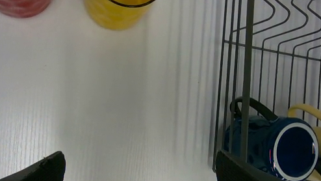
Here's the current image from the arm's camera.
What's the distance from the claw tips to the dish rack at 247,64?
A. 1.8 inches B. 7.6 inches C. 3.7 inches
B. 7.6 inches
